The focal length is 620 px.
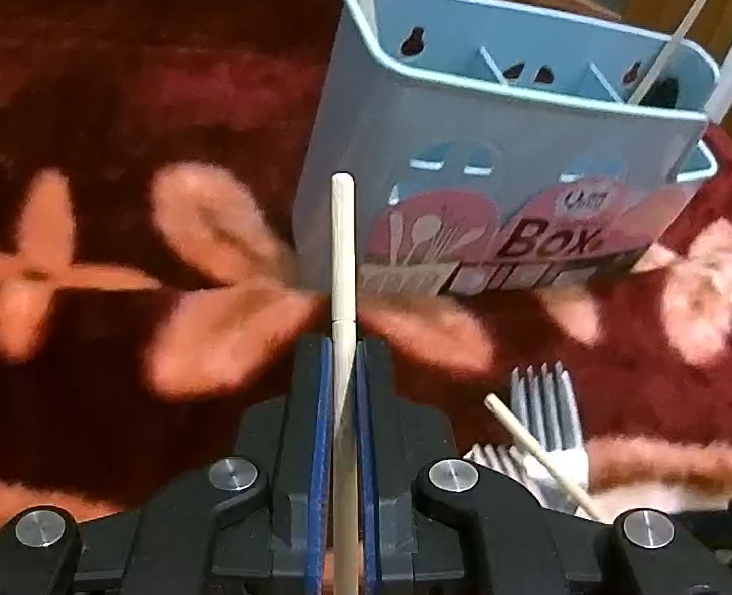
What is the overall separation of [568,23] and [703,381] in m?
0.178

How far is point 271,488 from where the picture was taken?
0.082 m

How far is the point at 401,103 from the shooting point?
184mm

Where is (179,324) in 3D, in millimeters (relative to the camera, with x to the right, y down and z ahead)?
(-69, 11, 225)

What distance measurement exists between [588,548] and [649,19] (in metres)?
1.626

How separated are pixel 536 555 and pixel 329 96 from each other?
0.192 metres

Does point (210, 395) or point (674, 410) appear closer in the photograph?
point (210, 395)

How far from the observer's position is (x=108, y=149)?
10.72 inches

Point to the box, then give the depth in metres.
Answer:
(465, 146), 0.200 metres

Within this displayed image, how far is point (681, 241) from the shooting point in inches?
14.45

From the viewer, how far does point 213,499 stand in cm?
7.7

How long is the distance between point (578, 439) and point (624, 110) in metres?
0.121

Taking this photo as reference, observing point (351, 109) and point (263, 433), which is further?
point (351, 109)

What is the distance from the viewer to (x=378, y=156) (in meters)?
0.202

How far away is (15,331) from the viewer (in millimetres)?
202

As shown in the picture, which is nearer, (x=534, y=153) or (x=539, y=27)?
(x=534, y=153)

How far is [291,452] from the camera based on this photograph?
8.7 centimetres

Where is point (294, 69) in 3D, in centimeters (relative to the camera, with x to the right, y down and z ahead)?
(-4.3, -13.6, 35.3)
